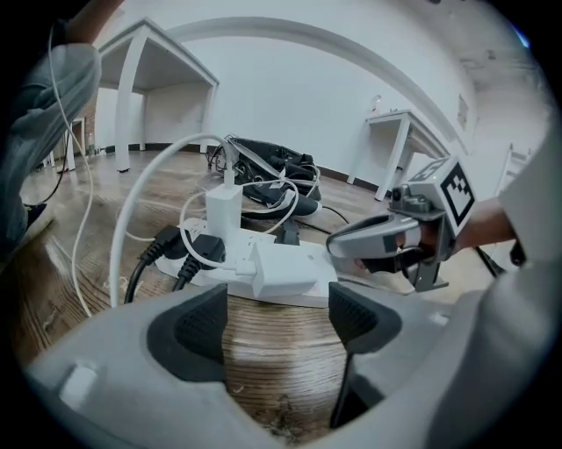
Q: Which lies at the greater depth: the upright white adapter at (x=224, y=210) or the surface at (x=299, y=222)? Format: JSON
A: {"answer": "surface at (x=299, y=222)"}
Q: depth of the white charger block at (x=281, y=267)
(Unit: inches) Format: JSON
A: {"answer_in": 4.3}
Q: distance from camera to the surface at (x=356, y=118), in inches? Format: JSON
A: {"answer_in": 42.4}
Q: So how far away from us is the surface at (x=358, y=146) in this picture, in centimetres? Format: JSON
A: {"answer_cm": 122.9}
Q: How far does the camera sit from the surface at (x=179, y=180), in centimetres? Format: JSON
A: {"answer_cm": 40.8}
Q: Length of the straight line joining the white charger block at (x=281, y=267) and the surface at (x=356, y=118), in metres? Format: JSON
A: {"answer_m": 1.694}
